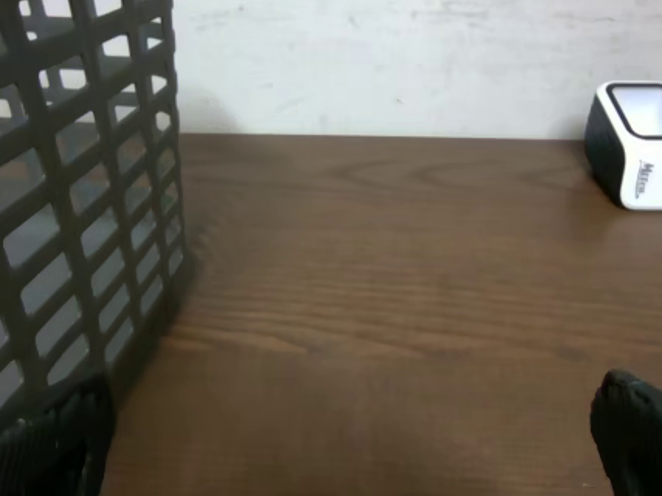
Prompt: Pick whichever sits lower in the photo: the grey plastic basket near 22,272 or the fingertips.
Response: The fingertips.

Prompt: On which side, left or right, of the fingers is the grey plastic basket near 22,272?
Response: Left.

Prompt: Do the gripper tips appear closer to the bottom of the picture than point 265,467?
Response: No.

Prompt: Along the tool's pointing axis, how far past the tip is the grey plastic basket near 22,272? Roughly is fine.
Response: 8 cm.

